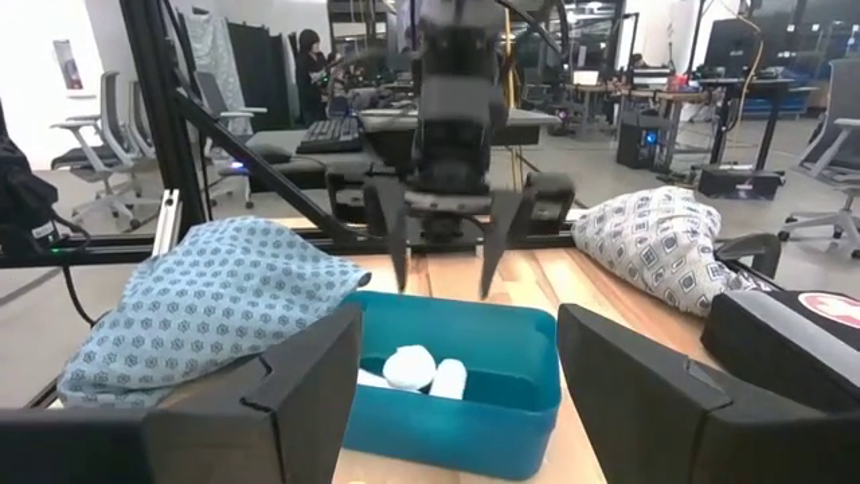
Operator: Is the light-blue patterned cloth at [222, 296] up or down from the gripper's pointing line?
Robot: down
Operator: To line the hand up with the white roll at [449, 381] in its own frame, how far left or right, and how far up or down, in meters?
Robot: right 0.007, down 0.164
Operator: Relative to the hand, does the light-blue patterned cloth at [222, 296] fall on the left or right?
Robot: left
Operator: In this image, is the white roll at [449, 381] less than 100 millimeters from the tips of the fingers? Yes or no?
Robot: no
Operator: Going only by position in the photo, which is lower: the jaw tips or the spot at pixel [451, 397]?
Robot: the spot at pixel [451, 397]
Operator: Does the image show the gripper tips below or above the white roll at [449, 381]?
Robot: above
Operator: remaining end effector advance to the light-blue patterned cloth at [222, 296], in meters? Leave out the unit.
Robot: 0.238
